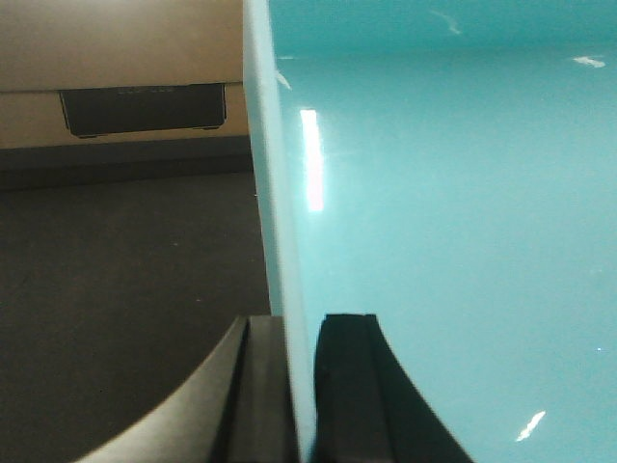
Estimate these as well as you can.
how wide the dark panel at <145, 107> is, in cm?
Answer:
6.9cm
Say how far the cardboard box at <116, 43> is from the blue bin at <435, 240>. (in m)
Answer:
0.639m
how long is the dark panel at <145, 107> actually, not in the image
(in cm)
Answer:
24.3cm
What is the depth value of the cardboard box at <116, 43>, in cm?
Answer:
69.5cm
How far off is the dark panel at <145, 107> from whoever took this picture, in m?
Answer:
0.753m
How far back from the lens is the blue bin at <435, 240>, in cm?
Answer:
20.5cm
